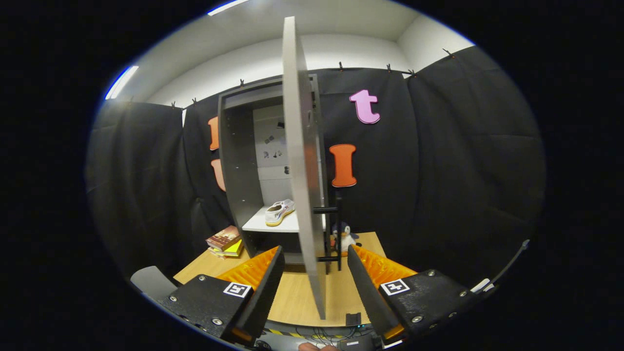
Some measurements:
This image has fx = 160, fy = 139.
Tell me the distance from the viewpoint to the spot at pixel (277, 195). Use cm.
82.0

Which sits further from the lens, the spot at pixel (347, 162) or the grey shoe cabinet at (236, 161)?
spot at pixel (347, 162)

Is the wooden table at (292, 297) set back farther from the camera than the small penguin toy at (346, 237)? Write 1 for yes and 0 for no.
0

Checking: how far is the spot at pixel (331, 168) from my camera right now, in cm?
91.8

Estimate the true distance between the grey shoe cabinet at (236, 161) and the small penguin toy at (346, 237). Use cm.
65.1

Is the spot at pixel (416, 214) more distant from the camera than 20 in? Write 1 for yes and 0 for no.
1

